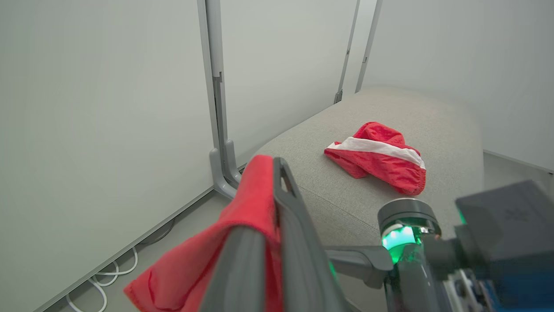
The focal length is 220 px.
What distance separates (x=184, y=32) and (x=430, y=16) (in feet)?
3.977

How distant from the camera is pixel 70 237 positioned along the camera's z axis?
19.25 inches

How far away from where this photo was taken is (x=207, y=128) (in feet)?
2.352

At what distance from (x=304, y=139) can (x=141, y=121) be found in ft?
1.405

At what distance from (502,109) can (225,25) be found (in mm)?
1384

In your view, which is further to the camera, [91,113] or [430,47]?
[430,47]

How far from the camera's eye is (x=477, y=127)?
81.6 cm

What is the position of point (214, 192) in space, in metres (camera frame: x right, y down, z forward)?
(-0.272, 0.155, 0.936)

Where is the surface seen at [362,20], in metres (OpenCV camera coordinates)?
(0.525, -0.831, 1.280)

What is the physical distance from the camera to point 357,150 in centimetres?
46.2

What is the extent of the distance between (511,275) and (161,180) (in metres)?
0.717

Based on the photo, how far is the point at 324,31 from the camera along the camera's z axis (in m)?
1.090

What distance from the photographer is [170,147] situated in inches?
24.68

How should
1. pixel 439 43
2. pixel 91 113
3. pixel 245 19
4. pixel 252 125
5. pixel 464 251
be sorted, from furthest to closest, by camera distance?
pixel 439 43, pixel 252 125, pixel 245 19, pixel 91 113, pixel 464 251

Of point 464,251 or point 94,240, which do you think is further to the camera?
point 94,240

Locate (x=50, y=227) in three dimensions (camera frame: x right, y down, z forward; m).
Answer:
(-0.493, 0.156, 0.448)

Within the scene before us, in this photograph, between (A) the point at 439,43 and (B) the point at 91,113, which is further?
(A) the point at 439,43

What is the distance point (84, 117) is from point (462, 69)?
5.059 feet

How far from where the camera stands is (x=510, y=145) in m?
1.103

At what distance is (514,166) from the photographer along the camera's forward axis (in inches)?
43.47

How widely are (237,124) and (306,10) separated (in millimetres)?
583

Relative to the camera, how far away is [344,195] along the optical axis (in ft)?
1.496

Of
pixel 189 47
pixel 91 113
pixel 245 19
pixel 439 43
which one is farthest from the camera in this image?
pixel 439 43
